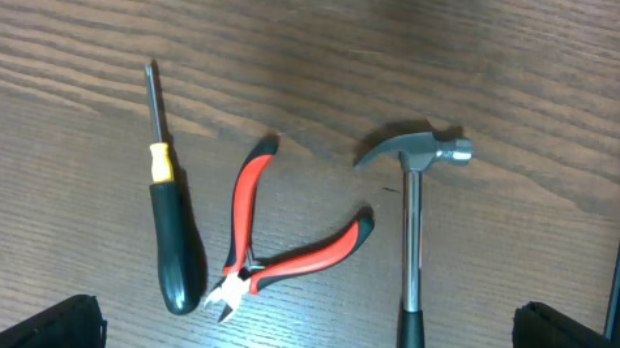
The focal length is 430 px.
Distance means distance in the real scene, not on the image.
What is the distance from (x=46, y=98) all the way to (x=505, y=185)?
28.8 centimetres

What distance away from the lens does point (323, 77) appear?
0.850 feet

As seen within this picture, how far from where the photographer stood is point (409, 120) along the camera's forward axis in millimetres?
257

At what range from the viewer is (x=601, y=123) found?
0.830ft

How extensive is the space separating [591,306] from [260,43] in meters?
0.254

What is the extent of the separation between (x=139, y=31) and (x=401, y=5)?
16.4 centimetres

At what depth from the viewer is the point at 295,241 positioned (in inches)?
10.05

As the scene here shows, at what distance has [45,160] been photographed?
0.262 metres

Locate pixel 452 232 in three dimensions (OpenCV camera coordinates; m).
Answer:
(0.085, 0.035, 0.253)

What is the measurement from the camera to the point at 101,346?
9.7 cm

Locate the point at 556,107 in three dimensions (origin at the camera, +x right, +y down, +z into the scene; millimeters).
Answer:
(149, -40, 254)

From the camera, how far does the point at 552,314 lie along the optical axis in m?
0.085

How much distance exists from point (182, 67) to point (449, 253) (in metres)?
0.199

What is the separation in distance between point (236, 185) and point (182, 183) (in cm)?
3.6

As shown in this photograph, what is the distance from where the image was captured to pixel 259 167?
0.250 metres

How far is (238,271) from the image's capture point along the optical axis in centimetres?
24.9

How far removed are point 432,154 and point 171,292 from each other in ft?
0.549

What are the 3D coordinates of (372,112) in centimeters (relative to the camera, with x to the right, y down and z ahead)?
(3.8, -3.7, 25.7)
